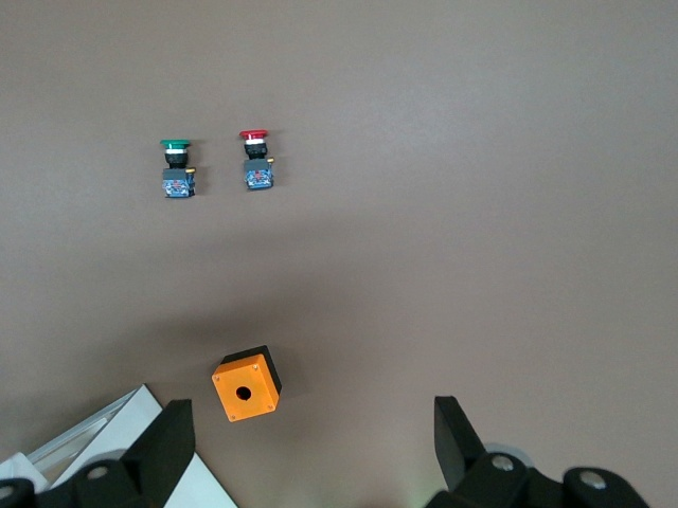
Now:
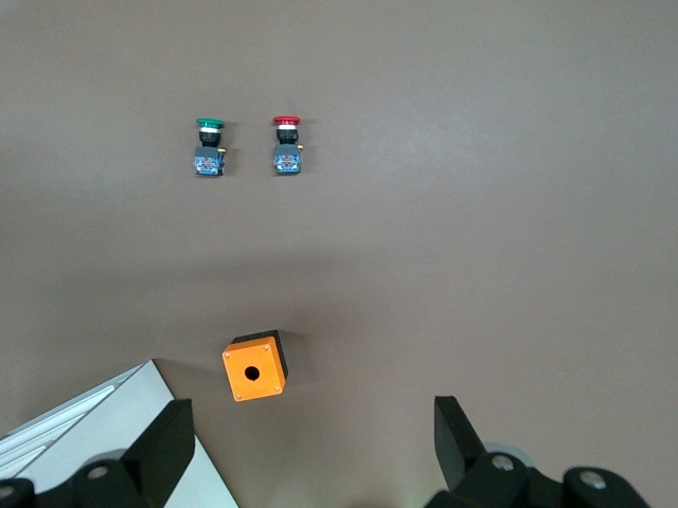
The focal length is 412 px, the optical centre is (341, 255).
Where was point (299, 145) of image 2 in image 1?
[269, 159]
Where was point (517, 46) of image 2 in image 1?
[488, 34]
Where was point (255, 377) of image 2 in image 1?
[247, 397]
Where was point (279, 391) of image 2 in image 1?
[272, 408]
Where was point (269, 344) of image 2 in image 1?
[258, 363]
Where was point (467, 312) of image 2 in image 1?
[457, 313]
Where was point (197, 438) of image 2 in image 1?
[197, 452]
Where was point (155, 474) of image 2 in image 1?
on the gripper
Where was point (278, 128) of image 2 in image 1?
[245, 143]
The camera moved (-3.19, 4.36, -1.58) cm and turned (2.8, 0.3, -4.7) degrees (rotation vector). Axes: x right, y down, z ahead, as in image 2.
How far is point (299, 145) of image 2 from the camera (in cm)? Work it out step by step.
Match in image 1: (269, 159)
Lens distortion: small
Corrected for the turn = (269, 159) rotated by (-2.8, -0.3, 4.7) degrees = (275, 174)
Shift in y = 174 − 145 = 29 px
Pixels from centre = 174 − 255 = -81 px
Depth = (focal length × move down − pixels from centre × move ahead) ÷ shift = (412 × 4.36 − (-81) × (-1.58)) ÷ 29 = (1796.32 − 127.98) ÷ 29 = 1668.34 ÷ 29 = 57.5 cm
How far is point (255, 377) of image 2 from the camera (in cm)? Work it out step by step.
Match in image 1: (247, 397)
Lens distortion: small
Corrected for the turn = (247, 397) rotated by (-2.8, -0.3, 4.7) degrees = (231, 412)
Shift in y = 412 − 377 = 35 px
Pixels from centre = 412 − 255 = 157 px
Depth = (focal length × move down − pixels from centre × move ahead) ÷ shift = (412 × 4.36 − 157 × (-1.58)) ÷ 35 = (1796.32 − (-248.06)) ÷ 35 = 2044.38 ÷ 35 = 58.4 cm
